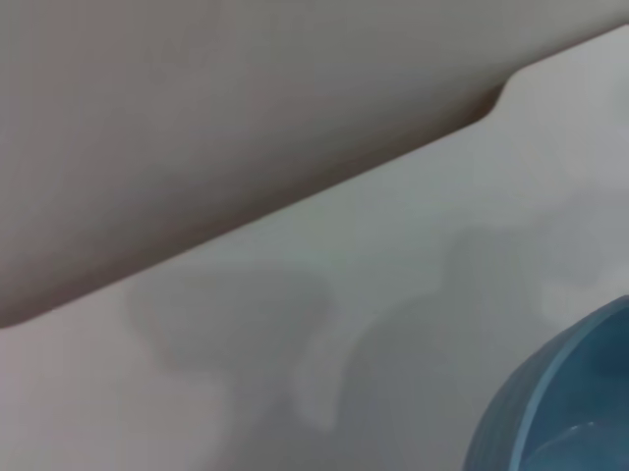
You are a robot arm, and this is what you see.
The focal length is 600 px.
The spot at (45, 392) is how far from the camera?
Answer: 290 mm
Could you estimate how far the spot at (479, 264) is from the camera?
Answer: 344 mm
Along the viewing direction, how far away is the spot at (545, 186)?
Answer: 376 mm
The spot at (122, 211) vs the spot at (201, 92): is the first one farther from the camera? Return a boolean.
Answer: true
How far does the camera sit from the spot at (318, 307)?
Answer: 323 mm
how far away is the spot at (267, 118) from the camera in this shot
Answer: 322 mm
